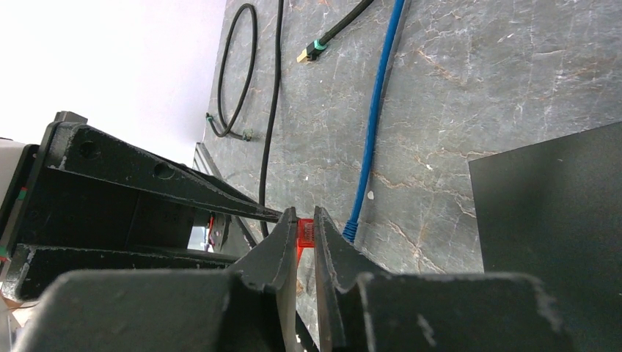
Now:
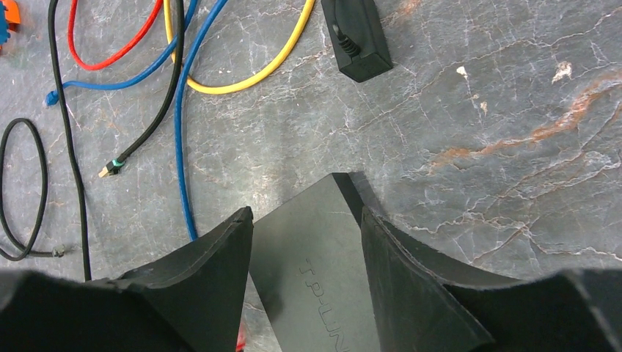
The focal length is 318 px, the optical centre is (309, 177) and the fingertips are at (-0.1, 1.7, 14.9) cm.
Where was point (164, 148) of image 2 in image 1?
[380, 26]
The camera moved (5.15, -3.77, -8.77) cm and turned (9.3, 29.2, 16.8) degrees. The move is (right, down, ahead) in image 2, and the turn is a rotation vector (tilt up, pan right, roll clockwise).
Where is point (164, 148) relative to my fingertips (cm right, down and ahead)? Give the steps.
Match in image 1: (380, 26)
Lens distortion: small
Without the rotation = (380, 26) rotated by (-9.3, -29.2, -16.8) degrees = (177, 90)
Disparity in y = 90 - 148 = -58 px
Pixels from centre = 90 - 177 = -87 px
Depth = (focal length * move down - pixels from centre * move ahead) / disparity = (318 * (-3.77) - (-87) * (-8.77)) / (-58) = (-1198.86 - 762.99) / (-58) = -1961.85 / (-58) = 33.8 cm
Right of the camera = (x - centre x) * depth / focal length = (164 - 309) * 33.8 / 318 = -15.4 cm
Down from the camera = (y - centre y) * depth / focal length = (148 - 177) * 33.8 / 318 = -3.1 cm
From the fingertips = (right, down, depth) - fingertips = (-15.4, -3.1, 33.8) - (-0.1, 1.7, 14.9) = (-15.3, -4.8, 18.9) cm
Between the fingers? no
